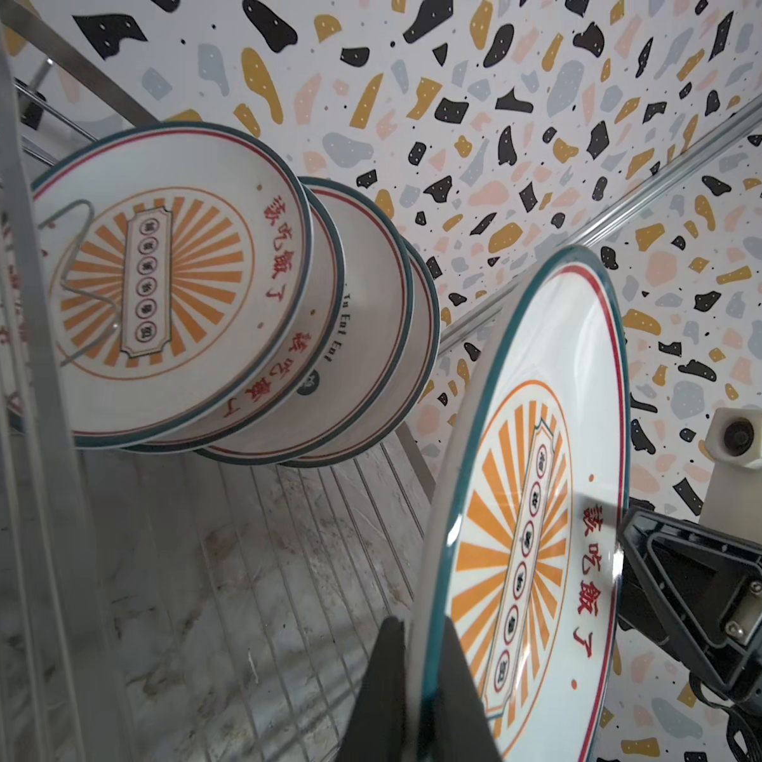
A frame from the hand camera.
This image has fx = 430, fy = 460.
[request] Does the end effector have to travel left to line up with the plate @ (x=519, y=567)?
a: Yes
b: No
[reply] b
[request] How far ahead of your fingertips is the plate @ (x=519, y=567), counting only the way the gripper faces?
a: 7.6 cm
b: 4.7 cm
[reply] b
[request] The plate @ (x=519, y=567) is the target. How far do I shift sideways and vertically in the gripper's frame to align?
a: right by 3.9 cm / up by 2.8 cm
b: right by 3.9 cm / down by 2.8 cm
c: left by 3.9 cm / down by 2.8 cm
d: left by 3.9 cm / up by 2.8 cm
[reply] b
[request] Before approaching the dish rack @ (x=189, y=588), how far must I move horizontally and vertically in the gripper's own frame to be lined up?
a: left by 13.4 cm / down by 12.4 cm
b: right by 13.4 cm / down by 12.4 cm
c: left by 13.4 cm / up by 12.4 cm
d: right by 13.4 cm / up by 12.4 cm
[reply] a
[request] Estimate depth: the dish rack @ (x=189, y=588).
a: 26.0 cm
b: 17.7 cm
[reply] a
